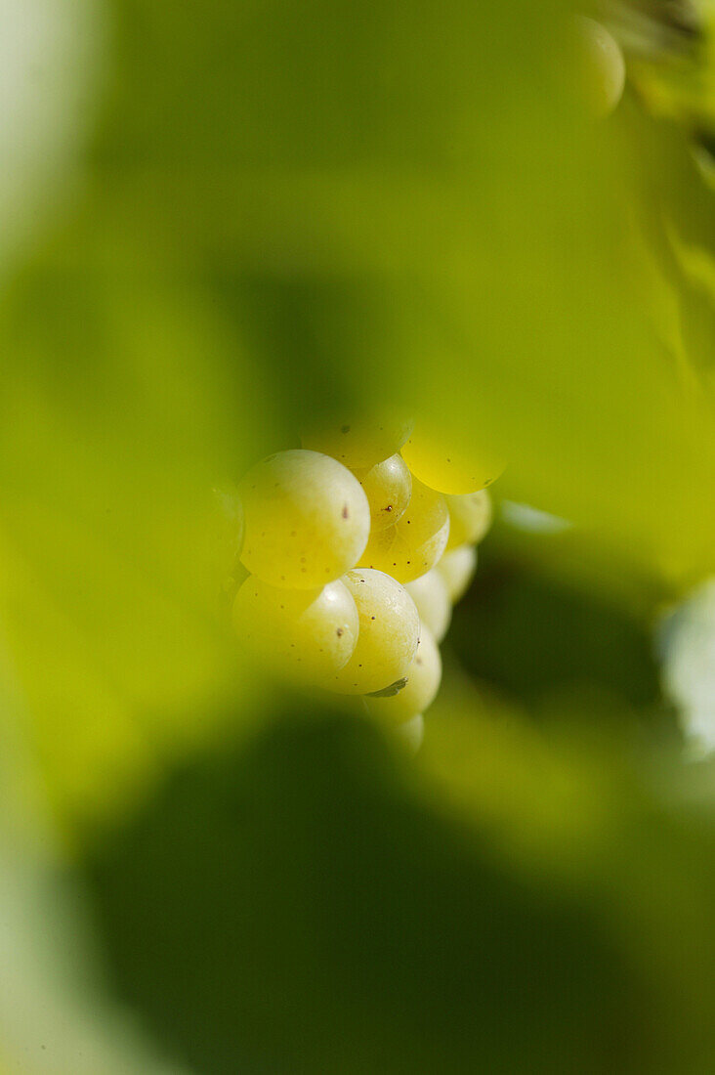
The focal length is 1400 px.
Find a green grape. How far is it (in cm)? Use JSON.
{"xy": [302, 519], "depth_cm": 15.6}
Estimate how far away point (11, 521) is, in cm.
10.3
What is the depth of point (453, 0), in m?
0.11
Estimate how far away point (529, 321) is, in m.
0.11
